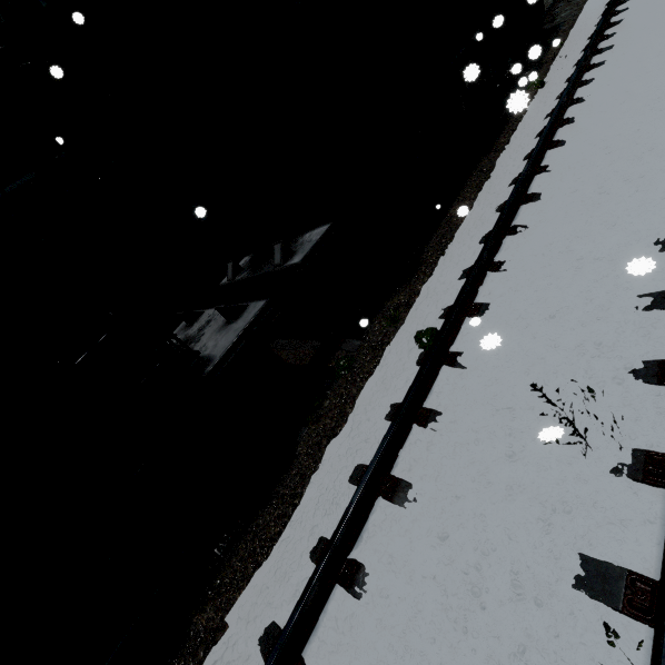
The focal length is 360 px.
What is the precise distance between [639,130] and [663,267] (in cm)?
294

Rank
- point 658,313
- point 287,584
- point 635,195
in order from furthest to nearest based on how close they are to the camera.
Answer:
point 635,195 > point 287,584 > point 658,313

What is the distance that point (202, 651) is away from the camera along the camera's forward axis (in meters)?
3.43

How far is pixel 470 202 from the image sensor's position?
21.4ft

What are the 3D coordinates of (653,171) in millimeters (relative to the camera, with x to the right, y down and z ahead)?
(3727, -1871, 4114)

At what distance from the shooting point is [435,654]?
7.53 feet

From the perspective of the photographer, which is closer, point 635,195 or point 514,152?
point 635,195

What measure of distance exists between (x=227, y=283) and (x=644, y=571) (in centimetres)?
628

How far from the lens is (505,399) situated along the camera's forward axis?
324 cm

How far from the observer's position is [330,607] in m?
2.86

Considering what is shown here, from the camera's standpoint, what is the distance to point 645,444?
2.37 metres

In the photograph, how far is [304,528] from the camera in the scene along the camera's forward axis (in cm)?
365

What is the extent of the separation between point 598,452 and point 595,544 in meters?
0.62

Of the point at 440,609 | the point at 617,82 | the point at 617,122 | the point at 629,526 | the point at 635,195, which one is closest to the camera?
the point at 629,526

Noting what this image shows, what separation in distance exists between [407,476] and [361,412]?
3.98ft

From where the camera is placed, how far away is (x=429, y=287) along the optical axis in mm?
5370

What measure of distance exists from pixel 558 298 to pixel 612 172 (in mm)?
2255

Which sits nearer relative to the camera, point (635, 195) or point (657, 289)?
point (657, 289)

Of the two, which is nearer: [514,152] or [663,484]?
[663,484]

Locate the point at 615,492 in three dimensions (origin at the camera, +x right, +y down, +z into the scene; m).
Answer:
(1.83, 1.03, 2.30)

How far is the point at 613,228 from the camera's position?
389cm

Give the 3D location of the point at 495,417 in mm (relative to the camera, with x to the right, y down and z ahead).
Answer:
(1451, 756, 3175)

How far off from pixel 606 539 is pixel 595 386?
113 cm
